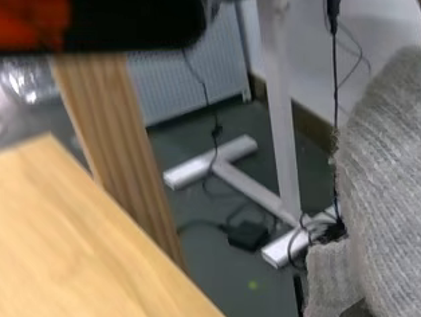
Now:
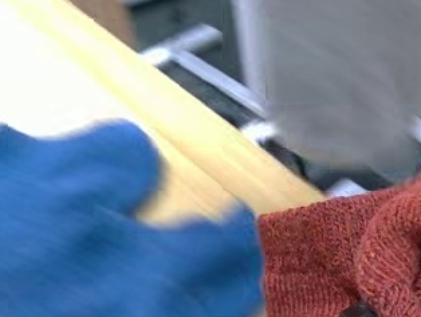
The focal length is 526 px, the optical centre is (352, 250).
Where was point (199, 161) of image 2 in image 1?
out of view
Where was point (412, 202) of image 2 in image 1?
moved
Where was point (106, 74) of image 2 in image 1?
[137, 287]
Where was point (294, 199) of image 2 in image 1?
out of view
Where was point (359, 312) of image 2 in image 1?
on the gripper
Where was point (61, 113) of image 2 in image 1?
out of view
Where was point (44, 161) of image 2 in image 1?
out of view
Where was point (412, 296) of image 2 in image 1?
moved
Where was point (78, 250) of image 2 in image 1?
out of view
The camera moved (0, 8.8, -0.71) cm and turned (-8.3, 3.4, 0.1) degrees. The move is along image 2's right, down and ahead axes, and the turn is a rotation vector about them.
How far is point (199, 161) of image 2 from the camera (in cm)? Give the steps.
Same point in image 1: out of view, so can't triangulate
Depth ≈ 28.5 cm
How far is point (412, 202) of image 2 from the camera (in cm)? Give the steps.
Same point in image 1: it moved, so can't triangulate
Depth ≈ 9.1 cm
